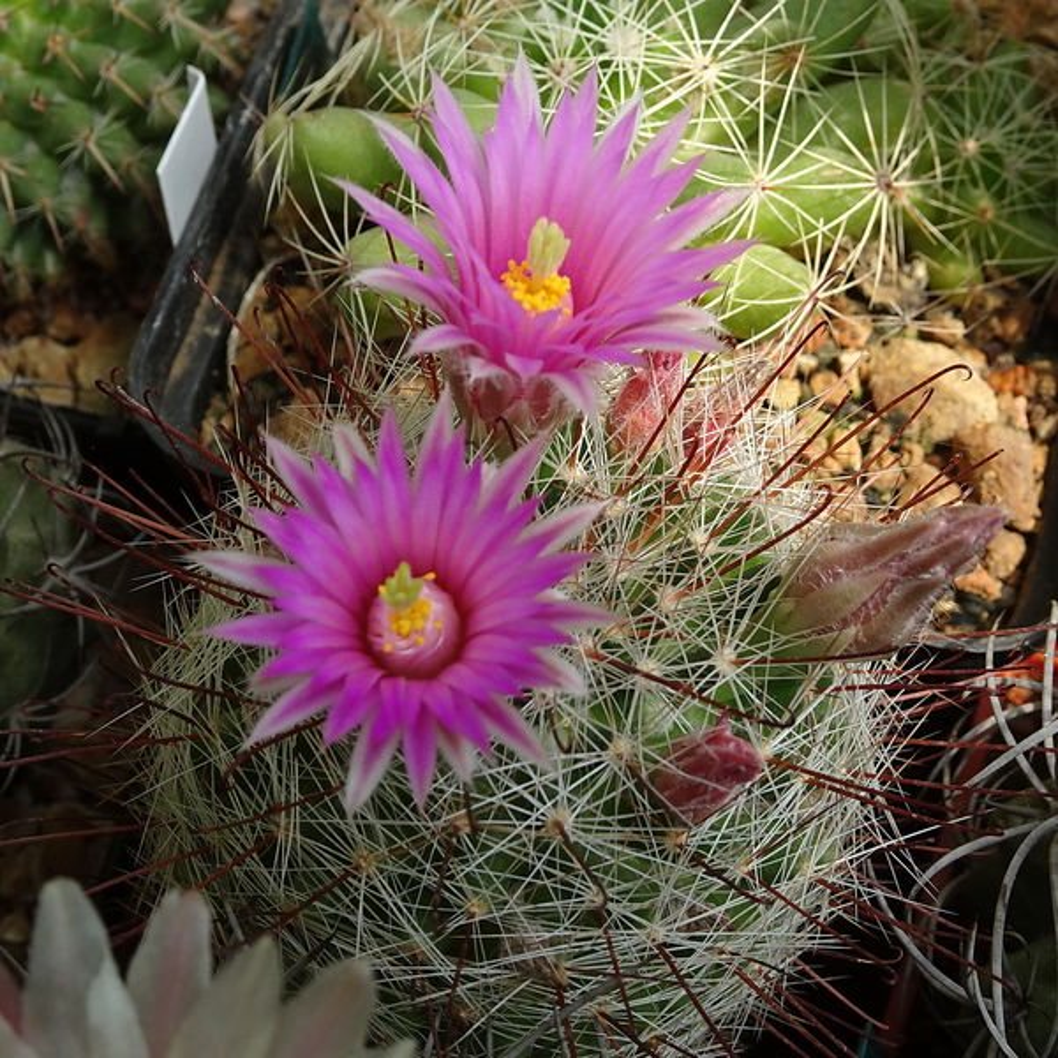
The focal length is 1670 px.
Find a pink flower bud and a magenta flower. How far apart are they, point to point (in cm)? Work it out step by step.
Pink flower bud: at (877, 581), depth ≈ 12.2 cm
Magenta flower: at (411, 602), depth ≈ 11.1 cm
Gap across the image ≈ 3.3 cm
Depth gap = 12.2 − 11.1 = 1.1 cm
Total distance = √(gap across the image² + depth gap²) = √(3.3² + 1.1²) = 3.5 cm
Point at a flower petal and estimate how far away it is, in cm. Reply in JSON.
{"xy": [171, 967], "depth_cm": 10.3}
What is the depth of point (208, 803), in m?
0.134
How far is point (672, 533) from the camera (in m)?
0.129
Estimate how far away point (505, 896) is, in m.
0.121
